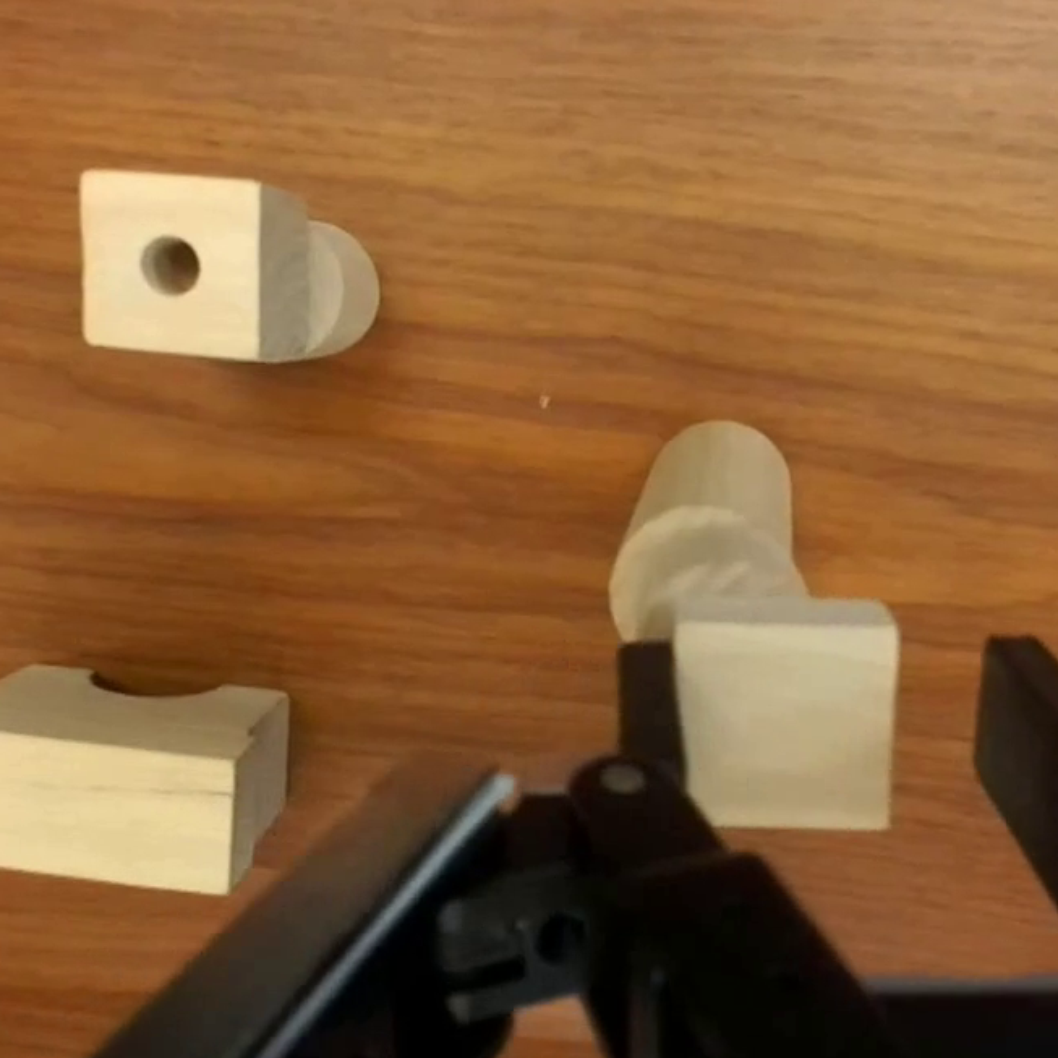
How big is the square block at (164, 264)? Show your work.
Real size ≈ 3.8 cm
Edge pixels: (83, 259), (307, 273)
Apparent size = √((307 − 83)² + (273 − 259)²) = 224 px
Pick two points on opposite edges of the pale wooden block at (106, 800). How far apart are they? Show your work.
Real size ≈ 3.9 cm
Edge pixels: (98, 878), (118, 694)
Apparent size = √((118 − 98)² + (878 − 694)²) = 185 px
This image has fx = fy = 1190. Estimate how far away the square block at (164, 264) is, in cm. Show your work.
Distance from the camera = focal length × real size ÷ apparent size = 1190 × 3.8 ÷ 224 = 20.2 cm
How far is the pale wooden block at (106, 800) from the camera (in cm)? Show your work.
Distance from the camera = focal length × real size ÷ apparent size = 1190 × 3.9 ÷ 185 = 25.1 cm
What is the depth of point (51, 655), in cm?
28.1
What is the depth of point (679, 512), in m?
0.204
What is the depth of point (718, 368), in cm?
25.9
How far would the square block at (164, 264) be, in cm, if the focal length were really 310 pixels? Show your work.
Distance from the camera = focal length × real size ÷ apparent size = 310 × 3.8 ÷ 224 = 5.3 cm
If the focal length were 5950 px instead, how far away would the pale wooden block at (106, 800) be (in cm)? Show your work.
Distance from the camera = focal length × real size ÷ apparent size = 5950 × 3.9 ÷ 185 = 125.4 cm
